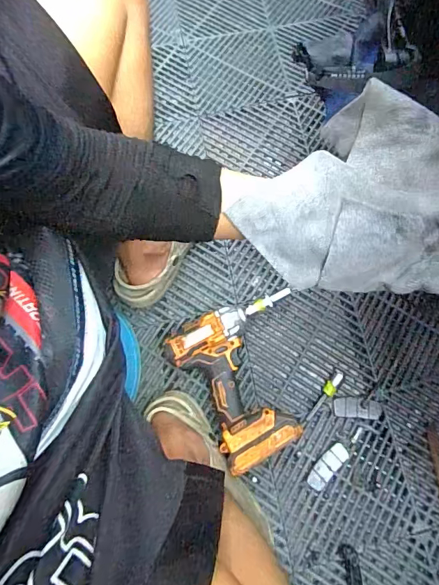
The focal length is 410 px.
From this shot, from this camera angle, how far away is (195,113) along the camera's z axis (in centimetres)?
79.4

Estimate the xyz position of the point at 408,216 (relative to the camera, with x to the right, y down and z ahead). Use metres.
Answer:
(0.175, -0.071, 0.344)

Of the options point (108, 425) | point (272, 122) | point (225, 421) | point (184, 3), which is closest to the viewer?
point (108, 425)

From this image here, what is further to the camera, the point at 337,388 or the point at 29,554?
the point at 337,388

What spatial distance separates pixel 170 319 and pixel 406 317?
0.401m

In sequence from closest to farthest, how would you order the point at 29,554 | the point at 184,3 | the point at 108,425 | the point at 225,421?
the point at 29,554
the point at 108,425
the point at 225,421
the point at 184,3

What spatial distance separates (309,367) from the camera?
26.95 inches

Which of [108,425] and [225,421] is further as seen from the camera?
[225,421]

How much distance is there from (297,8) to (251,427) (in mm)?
852

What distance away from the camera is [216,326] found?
65.1 cm

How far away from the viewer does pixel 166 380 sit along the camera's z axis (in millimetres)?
707

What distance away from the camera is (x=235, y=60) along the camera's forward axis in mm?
799

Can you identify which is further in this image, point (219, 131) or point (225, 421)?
point (219, 131)

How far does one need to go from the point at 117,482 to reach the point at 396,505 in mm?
455

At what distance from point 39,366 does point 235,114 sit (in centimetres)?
62.7

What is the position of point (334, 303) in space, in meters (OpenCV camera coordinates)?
(0.204, 0.014, 0.689)

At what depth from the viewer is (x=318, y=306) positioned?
69.4cm

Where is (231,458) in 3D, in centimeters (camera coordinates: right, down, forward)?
(2.6, 22.0, 61.1)

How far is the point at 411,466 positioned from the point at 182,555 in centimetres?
43.3

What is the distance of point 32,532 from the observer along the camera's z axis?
0.349 meters

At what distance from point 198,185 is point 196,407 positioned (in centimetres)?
40.5

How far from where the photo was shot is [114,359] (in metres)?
0.424

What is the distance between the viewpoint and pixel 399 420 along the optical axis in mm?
648
